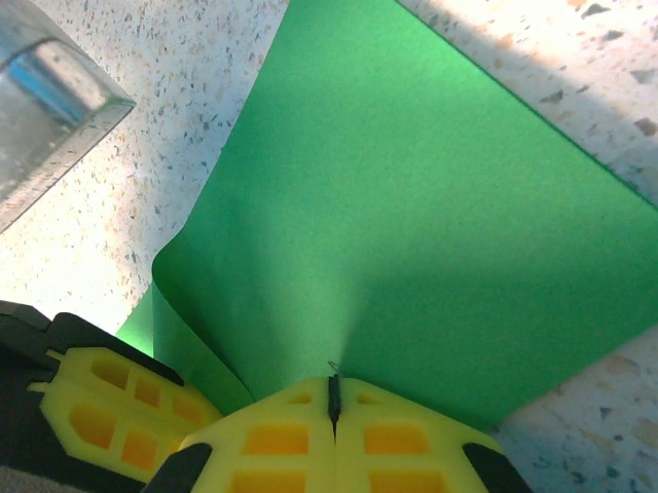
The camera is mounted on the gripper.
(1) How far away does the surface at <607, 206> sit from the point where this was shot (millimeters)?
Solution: It's 60 mm away.
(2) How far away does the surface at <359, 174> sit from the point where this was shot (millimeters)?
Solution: It's 89 mm away.
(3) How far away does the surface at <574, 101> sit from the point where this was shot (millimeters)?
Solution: It's 63 mm away.
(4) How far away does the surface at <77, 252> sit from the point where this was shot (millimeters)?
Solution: It's 200 mm away.
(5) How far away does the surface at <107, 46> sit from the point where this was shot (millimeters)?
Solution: It's 167 mm away.
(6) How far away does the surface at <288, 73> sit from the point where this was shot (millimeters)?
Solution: It's 102 mm away.
